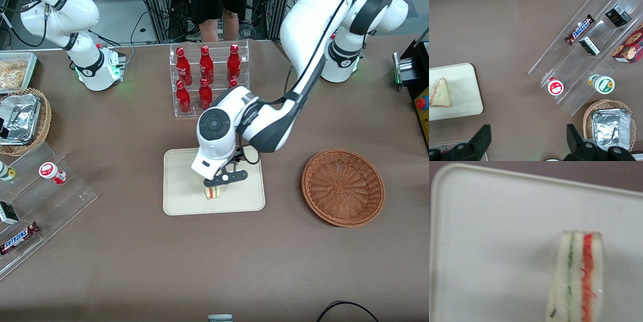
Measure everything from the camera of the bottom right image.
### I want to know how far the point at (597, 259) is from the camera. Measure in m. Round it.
~0.27 m.

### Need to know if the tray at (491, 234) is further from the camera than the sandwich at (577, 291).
Yes.

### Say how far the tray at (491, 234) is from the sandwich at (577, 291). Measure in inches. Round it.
~5 in.

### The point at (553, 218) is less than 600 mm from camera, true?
Yes.

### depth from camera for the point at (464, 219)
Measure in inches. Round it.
~12 in.

